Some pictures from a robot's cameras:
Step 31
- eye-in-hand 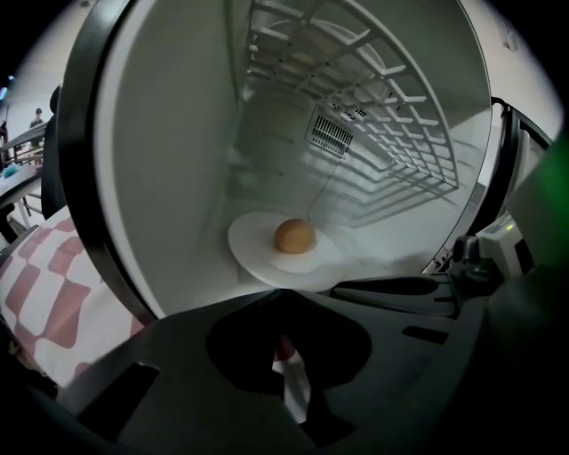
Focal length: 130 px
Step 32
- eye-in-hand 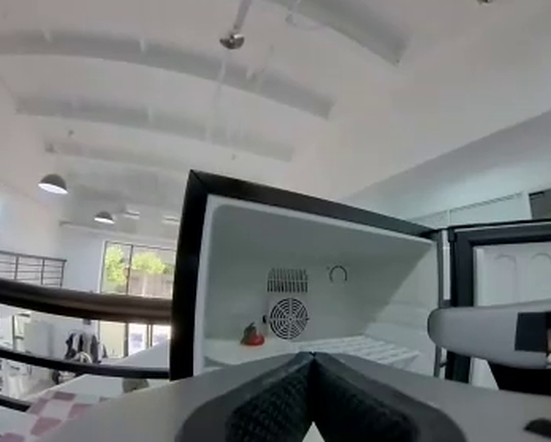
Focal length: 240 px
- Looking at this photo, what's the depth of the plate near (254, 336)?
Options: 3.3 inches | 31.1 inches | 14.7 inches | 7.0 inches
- 14.7 inches
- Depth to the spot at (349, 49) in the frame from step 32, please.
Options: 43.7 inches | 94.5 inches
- 94.5 inches
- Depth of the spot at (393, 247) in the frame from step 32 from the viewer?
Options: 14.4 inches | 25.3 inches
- 14.4 inches
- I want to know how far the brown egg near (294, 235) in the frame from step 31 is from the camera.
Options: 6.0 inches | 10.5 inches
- 6.0 inches
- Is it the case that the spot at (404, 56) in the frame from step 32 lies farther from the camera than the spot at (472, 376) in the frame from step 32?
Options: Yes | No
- Yes
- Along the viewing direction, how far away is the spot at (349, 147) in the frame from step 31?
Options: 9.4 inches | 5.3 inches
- 9.4 inches
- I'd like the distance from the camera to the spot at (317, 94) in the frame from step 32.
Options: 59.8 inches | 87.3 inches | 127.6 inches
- 127.6 inches
